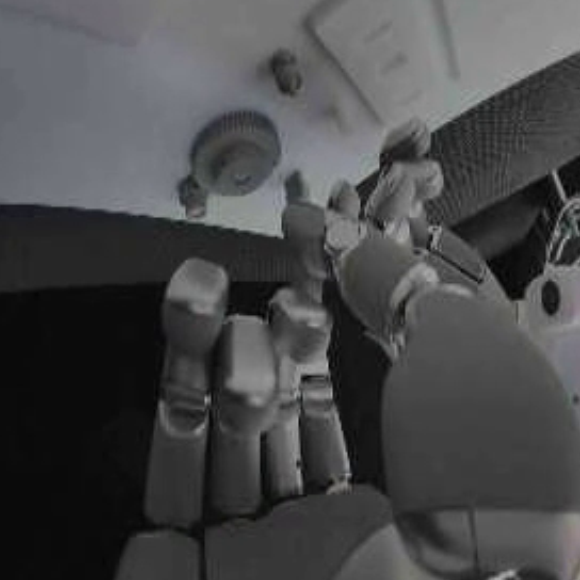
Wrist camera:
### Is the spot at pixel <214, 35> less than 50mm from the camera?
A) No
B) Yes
A

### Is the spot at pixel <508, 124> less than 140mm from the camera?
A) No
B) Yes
A

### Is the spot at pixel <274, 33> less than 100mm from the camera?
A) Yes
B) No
B

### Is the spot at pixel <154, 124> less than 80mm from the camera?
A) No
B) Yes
A

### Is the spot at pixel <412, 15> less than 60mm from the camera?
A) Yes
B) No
B

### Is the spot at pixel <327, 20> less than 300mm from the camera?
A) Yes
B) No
A

